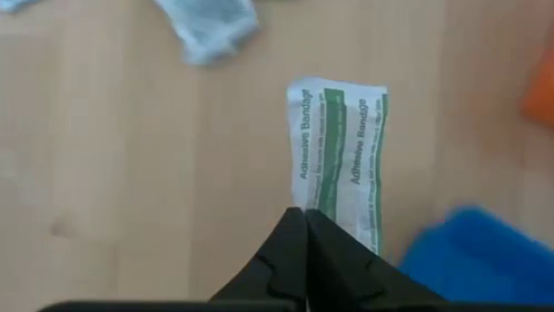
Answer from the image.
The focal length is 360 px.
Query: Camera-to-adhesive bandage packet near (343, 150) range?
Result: About 11.8 cm
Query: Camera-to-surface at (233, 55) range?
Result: About 22.0 cm
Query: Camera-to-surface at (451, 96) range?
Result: About 21.1 cm
